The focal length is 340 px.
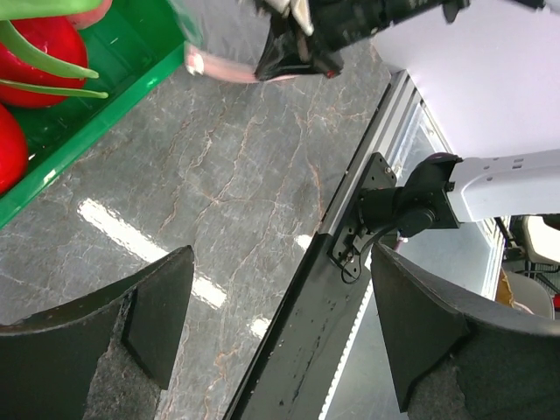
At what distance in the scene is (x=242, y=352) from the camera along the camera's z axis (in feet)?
1.200

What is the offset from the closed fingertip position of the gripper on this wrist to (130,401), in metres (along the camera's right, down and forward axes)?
(-0.039, 0.031, -0.060)

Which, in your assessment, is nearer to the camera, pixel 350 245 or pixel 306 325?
pixel 306 325

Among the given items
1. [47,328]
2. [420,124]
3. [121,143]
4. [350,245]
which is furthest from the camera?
[420,124]

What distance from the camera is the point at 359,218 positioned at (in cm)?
49.4

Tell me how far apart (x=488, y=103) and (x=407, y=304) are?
666 millimetres

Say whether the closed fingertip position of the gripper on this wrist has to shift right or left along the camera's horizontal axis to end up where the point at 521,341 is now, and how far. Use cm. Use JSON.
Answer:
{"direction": "right", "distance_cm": 4.0}

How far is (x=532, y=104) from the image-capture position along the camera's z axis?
1.959 ft

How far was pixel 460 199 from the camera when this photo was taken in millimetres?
376

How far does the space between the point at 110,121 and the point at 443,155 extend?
0.386 metres

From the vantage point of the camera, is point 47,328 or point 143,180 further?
point 143,180

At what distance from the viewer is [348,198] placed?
496 millimetres

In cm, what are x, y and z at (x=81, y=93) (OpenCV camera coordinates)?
(-12.9, -7.5, 21.6)

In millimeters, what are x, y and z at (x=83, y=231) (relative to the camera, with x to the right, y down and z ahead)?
(-164, 16, 276)

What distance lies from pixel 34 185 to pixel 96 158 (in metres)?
0.086

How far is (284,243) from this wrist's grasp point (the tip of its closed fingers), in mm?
267

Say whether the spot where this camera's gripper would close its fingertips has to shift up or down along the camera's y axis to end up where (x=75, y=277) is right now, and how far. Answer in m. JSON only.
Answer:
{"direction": "down", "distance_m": 0.034}

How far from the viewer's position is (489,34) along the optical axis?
537 mm

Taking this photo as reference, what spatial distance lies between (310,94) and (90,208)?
0.311 meters

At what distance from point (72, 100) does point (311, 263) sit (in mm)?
310

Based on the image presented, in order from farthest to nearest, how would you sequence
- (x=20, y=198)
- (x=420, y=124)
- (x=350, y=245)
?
(x=420, y=124), (x=350, y=245), (x=20, y=198)

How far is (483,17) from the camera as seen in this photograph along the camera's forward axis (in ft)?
1.708

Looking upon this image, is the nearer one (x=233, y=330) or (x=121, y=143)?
(x=121, y=143)

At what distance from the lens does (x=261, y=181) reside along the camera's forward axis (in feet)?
1.310

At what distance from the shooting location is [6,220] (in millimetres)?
197

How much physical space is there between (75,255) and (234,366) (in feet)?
0.627

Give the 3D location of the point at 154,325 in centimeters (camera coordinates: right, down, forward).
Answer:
(-4.0, 3.5, 10.5)
